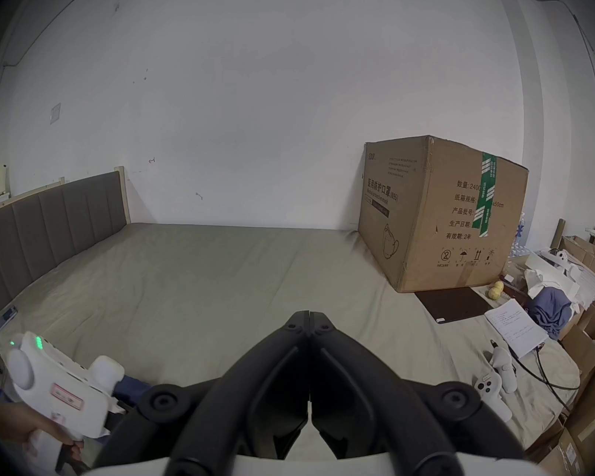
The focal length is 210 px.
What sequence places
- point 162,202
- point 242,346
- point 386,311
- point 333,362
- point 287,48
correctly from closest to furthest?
point 333,362
point 242,346
point 386,311
point 287,48
point 162,202

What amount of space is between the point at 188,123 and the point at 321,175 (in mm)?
813

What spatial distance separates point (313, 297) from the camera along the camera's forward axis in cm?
60.9

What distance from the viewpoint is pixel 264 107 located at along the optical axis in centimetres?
94.8

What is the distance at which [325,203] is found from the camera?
1.149 m

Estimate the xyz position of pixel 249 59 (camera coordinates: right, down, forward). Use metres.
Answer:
(-0.269, -0.942, 0.835)

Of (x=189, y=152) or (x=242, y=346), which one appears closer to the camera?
(x=242, y=346)

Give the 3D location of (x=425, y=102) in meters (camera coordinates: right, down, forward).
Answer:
(0.725, -0.770, 0.888)

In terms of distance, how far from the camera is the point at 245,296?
1.970 feet

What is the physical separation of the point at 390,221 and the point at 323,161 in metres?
0.524

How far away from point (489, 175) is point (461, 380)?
0.601 meters

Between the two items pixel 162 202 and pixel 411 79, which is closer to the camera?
pixel 411 79

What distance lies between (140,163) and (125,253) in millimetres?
633

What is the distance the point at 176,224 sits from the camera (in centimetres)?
114.2

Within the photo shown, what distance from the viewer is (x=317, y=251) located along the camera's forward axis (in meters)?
0.900

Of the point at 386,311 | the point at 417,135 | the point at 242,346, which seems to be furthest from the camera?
the point at 417,135

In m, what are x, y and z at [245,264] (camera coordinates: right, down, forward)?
(-0.194, 0.101, 0.770)

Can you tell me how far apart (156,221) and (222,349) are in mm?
1130

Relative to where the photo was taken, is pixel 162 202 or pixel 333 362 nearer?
pixel 333 362

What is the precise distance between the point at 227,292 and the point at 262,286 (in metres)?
0.111

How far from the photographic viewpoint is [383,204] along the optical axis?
800 mm

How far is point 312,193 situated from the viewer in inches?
44.40

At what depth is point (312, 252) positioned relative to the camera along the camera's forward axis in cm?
89.0
